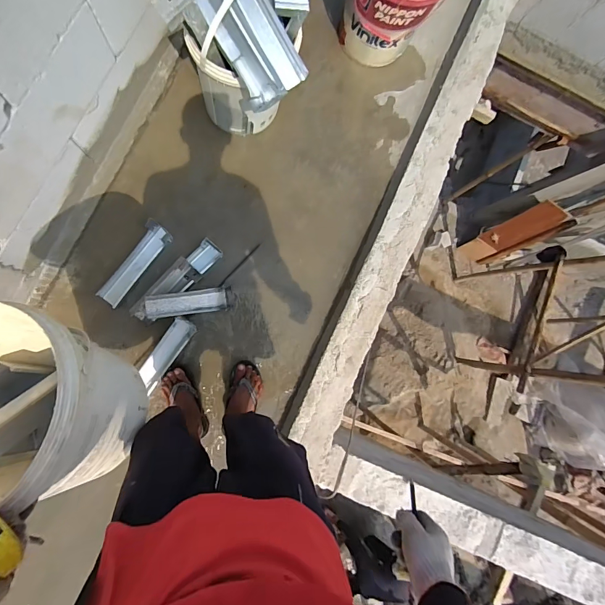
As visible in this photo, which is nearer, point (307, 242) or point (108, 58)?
point (108, 58)

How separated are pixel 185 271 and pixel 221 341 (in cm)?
26.2

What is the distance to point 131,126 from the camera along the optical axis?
1108 millimetres

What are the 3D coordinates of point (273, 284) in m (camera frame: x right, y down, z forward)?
(-0.109, -0.070, 1.254)

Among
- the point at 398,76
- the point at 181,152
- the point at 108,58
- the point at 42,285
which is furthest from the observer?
the point at 398,76

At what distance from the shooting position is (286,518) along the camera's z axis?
0.503m

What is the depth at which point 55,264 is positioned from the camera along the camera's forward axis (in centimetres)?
107.2

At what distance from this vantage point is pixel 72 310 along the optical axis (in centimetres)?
111.5

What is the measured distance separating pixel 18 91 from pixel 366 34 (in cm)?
109.7

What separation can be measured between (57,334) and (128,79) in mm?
892

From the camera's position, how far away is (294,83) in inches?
34.11

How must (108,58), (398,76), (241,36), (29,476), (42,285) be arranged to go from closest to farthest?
(29,476) → (241,36) → (108,58) → (42,285) → (398,76)

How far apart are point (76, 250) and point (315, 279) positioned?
822mm

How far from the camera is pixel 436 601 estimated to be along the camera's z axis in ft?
1.706

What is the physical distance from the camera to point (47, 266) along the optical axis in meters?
1.043

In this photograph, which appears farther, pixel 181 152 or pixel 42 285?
pixel 181 152

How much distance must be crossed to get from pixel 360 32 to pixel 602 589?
2210mm

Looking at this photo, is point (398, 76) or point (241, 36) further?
point (398, 76)

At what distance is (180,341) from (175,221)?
1.341ft

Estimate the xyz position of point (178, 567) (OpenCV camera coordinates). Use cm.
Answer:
(-14.1, 28.9, 41.9)

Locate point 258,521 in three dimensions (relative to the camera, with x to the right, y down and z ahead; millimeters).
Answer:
(-59, 275, 488)

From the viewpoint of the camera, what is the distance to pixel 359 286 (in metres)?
1.239

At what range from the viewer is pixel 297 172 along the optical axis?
127.8 centimetres
